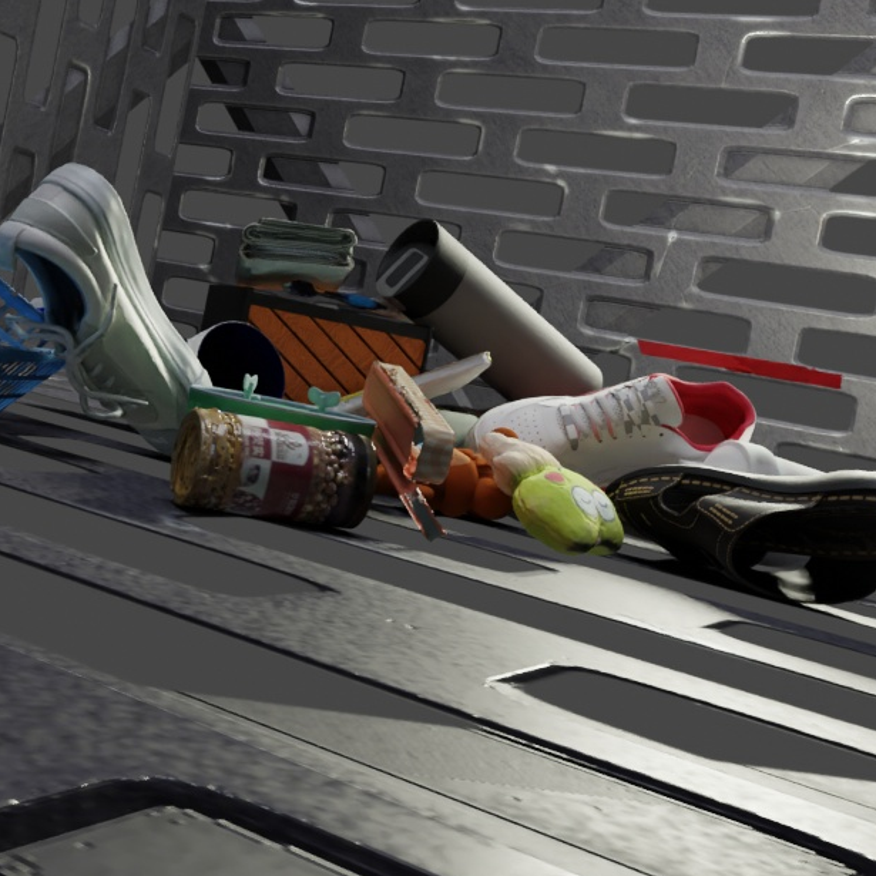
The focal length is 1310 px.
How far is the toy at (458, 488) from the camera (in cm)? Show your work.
Edges: (375, 479), (510, 496)
True span across the line of sight ≈ 9.9 cm
Apparent span = √((510 - 375)² + (496 - 479)²) = 136 px
Depth = focal length · true span / apparent span = 1310 · 9.9 / 136 = 95.4 cm
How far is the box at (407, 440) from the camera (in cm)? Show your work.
Edges: (380, 361), (438, 538)
True span across the line of sight ≈ 12.0 cm
Apparent span = √((438 - 380)² + (538 - 361)²) = 186 px
Depth = focal length · true span / apparent span = 1310 · 12.0 / 186 = 84.5 cm
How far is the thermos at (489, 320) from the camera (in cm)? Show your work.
Edges: (402, 230), (586, 394)
True span across the line of sight ≈ 23.1 cm
Apparent span = √((586 - 402)² + (394 - 230)²) = 246 px
Depth = focal length · true span / apparent span = 1310 · 23.1 / 246 = 123.0 cm
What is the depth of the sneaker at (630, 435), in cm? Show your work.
Edges: (471, 444), (743, 393)
True span across the line of sight ≈ 22.1 cm
Apparent span = √((743 - 471)² + (444 - 393)²) = 277 px
Depth = focal length · true span / apparent span = 1310 · 22.1 / 277 = 104.5 cm
